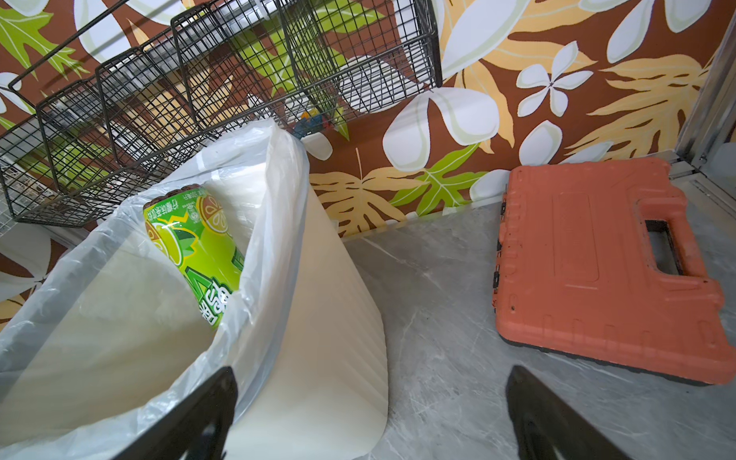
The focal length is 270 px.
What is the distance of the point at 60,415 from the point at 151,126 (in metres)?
0.395

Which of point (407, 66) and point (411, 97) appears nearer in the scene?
point (407, 66)

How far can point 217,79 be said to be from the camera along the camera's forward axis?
0.390 m

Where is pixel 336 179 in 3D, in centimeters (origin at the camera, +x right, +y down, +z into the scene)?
(-5.9, -9.0, 51.0)

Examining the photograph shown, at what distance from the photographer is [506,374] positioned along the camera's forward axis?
32.4 centimetres

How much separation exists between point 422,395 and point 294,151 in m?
0.314

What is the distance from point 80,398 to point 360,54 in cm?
44.6

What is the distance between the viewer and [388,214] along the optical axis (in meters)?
0.564

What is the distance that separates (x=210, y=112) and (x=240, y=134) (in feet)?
0.768

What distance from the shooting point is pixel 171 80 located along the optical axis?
39.0 cm

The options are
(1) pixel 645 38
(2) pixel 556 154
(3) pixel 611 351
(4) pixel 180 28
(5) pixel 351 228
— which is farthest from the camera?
(5) pixel 351 228

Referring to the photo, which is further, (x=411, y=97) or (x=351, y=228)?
(x=351, y=228)

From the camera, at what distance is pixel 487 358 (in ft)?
1.117

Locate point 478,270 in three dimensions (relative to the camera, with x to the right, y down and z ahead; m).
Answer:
(0.173, 0.059, 0.419)

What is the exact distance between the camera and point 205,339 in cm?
33.8

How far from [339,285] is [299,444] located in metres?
0.123

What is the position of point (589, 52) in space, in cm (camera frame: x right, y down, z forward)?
(29.6, -22.0, 35.6)

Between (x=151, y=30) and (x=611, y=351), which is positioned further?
(x=151, y=30)

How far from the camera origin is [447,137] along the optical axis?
444mm

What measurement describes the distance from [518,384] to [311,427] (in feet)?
0.577

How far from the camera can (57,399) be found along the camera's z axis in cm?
21.1

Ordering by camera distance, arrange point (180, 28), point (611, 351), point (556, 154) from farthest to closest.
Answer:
point (556, 154)
point (180, 28)
point (611, 351)

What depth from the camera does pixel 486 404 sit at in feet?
1.027
